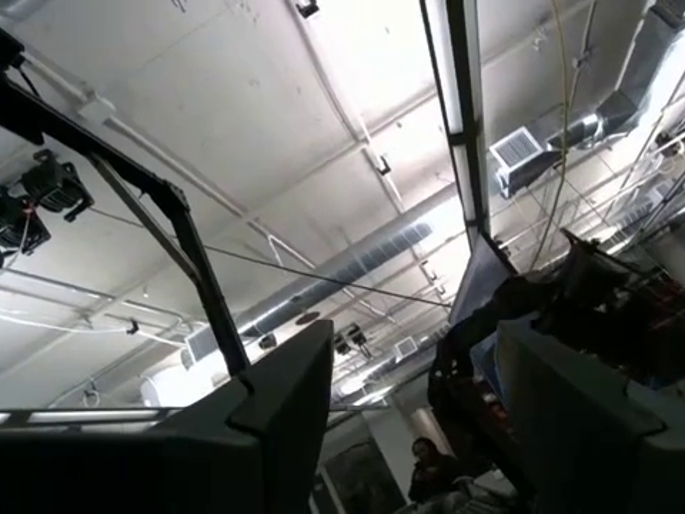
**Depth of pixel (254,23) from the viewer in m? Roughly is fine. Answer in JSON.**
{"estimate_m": 2.3}

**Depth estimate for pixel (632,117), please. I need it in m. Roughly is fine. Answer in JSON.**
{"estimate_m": 3.9}

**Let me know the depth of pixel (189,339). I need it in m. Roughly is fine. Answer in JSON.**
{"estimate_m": 4.4}

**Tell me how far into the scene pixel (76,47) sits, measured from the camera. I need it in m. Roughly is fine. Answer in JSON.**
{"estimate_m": 2.1}

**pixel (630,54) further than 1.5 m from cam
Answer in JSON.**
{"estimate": true}

